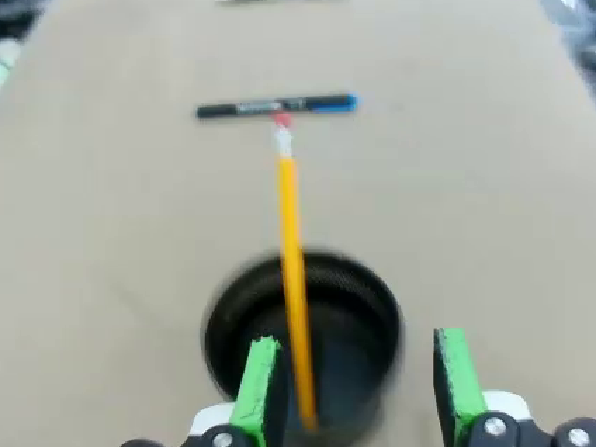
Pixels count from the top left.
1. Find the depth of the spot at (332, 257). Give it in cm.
Around 22.0 centimetres.
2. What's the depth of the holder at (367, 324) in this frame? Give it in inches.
Depth: 8.8 inches.
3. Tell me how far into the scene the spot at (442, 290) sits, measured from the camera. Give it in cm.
Depth: 31.4 centimetres.
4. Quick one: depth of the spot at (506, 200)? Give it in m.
I'd say 0.349 metres.
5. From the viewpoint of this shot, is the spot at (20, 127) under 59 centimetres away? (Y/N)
Y.
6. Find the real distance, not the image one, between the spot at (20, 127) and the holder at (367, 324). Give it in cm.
Just about 38.9 centimetres.
